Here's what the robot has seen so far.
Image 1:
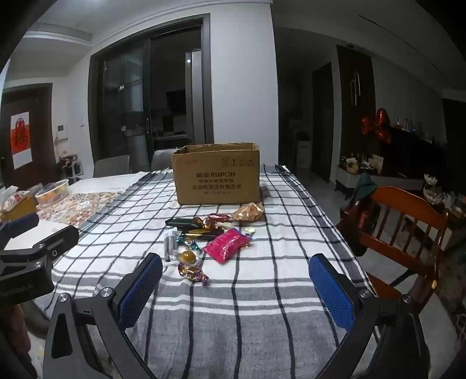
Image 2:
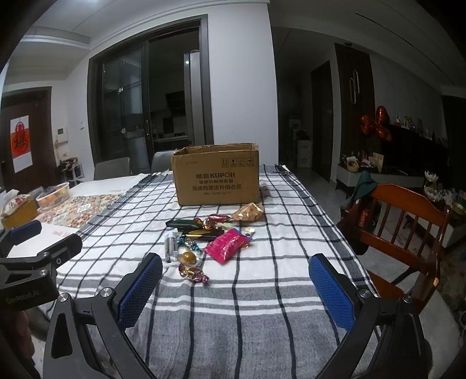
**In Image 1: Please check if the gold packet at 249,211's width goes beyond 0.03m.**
yep

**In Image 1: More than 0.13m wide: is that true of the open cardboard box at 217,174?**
yep

